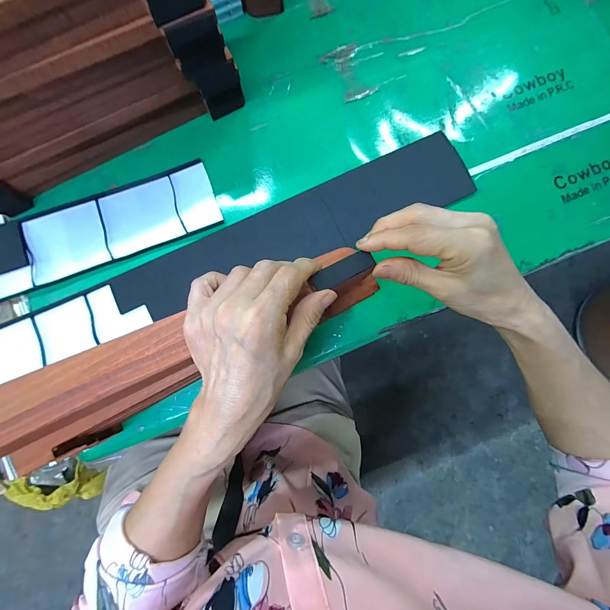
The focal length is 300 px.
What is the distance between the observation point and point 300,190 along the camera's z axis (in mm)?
393

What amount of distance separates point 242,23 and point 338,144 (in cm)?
24.1

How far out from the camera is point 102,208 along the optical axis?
38.9 centimetres

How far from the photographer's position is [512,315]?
0.20 metres

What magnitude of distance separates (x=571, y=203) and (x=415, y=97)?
0.851 ft

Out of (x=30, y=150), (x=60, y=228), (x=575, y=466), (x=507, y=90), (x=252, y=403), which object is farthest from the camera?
(x=507, y=90)

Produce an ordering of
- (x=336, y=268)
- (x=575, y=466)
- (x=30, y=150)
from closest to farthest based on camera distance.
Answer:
(x=336, y=268) < (x=575, y=466) < (x=30, y=150)

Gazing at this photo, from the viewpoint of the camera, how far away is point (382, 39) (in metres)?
0.43

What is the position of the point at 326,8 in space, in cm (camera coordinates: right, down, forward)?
(3.2, -44.1, 44.0)

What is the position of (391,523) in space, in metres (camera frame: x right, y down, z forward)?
(0.274, 0.691, 0.939)

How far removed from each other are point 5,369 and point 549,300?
1.45 m

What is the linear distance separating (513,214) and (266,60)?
16.17 inches

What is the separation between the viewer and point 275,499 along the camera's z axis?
0.35 meters

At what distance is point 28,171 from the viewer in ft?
1.18

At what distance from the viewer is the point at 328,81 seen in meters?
0.42

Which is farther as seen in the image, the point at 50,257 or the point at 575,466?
the point at 50,257

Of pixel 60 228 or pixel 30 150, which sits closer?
pixel 30 150

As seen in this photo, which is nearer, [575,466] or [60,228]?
[575,466]

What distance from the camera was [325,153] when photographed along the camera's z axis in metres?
0.41

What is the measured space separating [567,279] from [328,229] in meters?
1.16

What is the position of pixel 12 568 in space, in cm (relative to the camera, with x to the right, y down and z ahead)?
(-91.3, 82.2, 92.6)

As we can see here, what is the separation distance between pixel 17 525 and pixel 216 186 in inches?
51.47

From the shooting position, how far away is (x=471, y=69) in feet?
1.42
